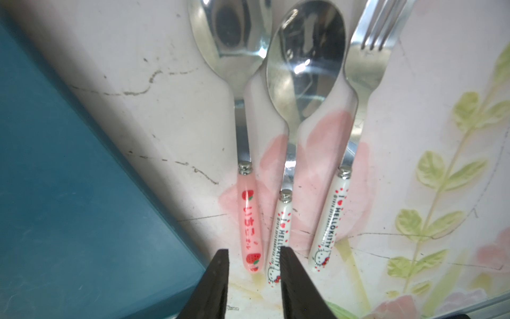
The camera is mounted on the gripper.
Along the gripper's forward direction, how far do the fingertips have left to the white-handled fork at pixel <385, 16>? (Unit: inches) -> About 1.8 inches.
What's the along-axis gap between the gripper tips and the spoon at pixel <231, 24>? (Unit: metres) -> About 0.034 metres.
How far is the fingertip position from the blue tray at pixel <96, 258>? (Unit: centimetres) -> About 12.0 centimetres.
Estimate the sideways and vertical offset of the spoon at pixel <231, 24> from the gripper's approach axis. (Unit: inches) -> Left: 0.4 inches and up: 4.0 inches.
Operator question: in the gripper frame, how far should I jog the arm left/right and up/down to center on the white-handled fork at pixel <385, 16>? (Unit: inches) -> Right: 2.5 inches and up: 4.2 inches.
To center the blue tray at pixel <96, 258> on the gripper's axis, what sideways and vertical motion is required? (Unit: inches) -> Left: 4.5 inches and down: 1.2 inches.
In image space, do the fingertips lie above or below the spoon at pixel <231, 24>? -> Below.
